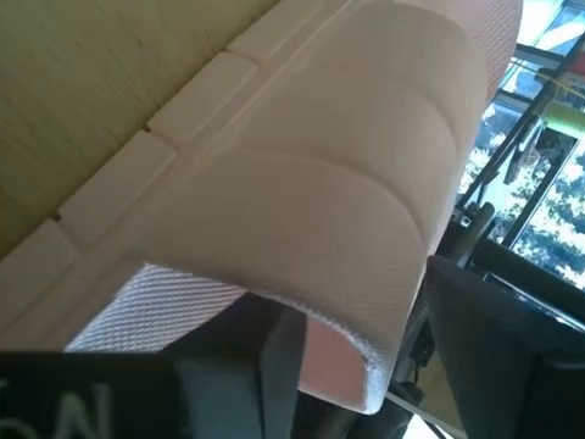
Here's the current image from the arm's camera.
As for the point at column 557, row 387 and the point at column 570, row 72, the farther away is the point at column 570, row 72.
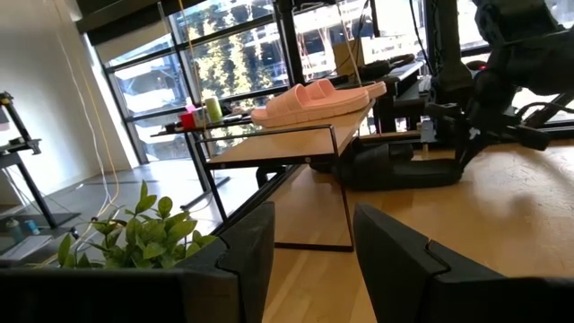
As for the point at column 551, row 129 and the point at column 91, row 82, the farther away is the point at column 91, row 82.
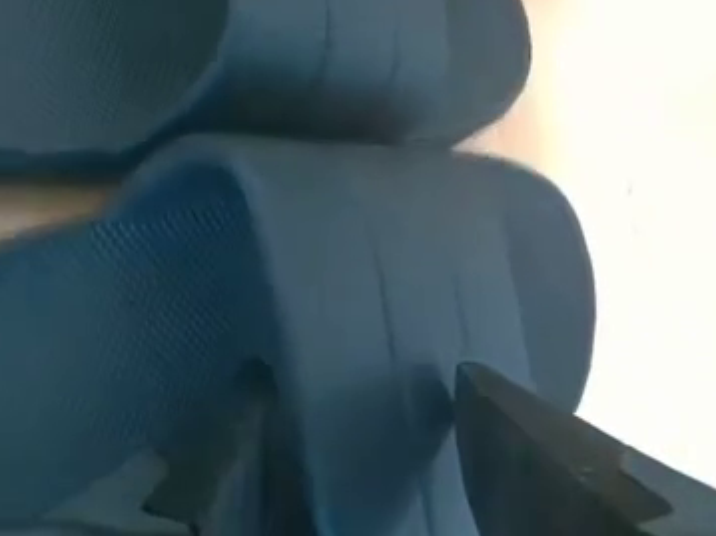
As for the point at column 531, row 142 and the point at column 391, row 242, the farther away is the point at column 531, row 142.
